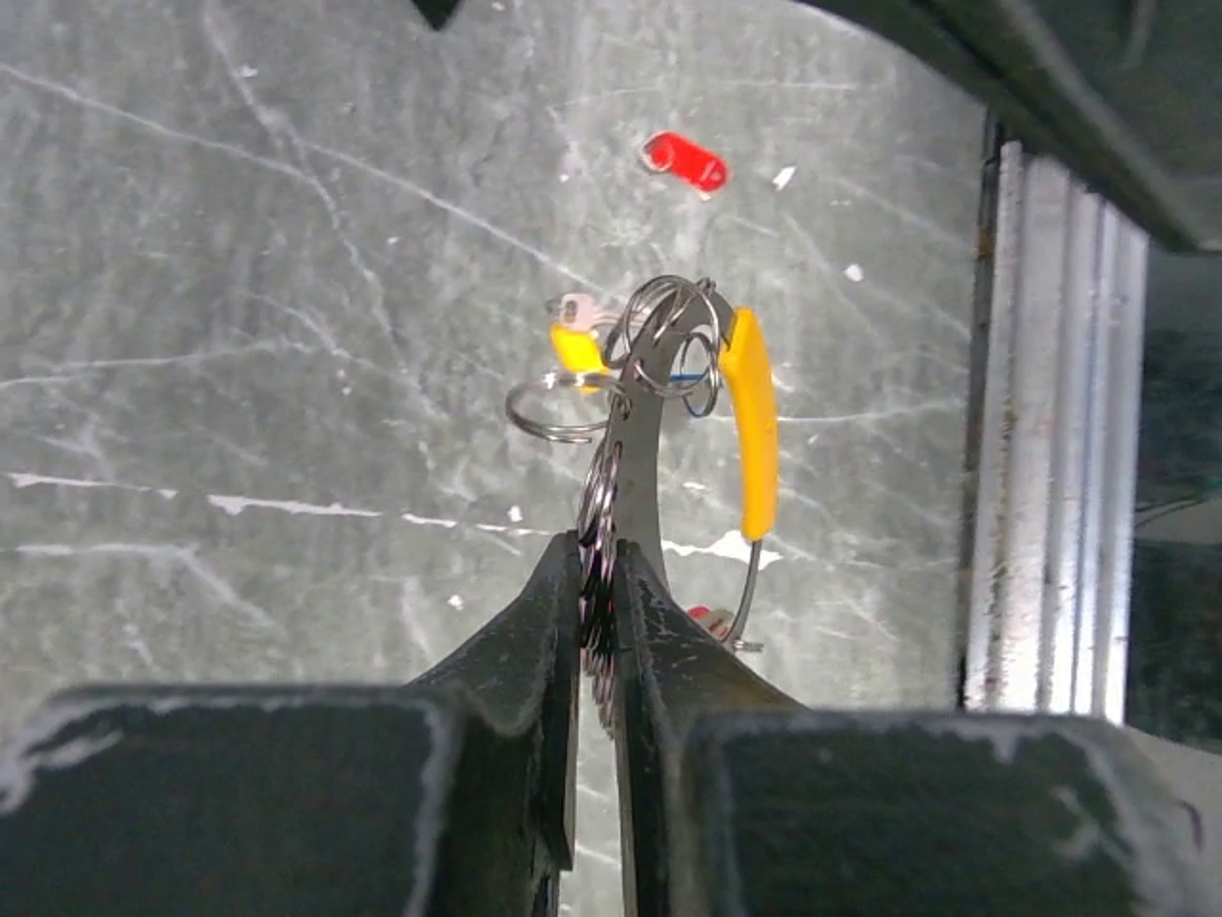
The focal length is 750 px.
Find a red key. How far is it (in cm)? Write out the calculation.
Position in the image: (673, 153)
Opposite edges: (646, 143), (726, 179)
Size in the image = sqrt((726 - 646)**2 + (179 - 143)**2) = 88 px
Physical size ~ 5.3 cm
Depth = focal length * physical size / size in the image = 750 * 5.3 / 88 = 45.2 cm
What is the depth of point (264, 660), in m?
0.42
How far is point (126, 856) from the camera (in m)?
0.03
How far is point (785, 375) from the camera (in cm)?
43.7
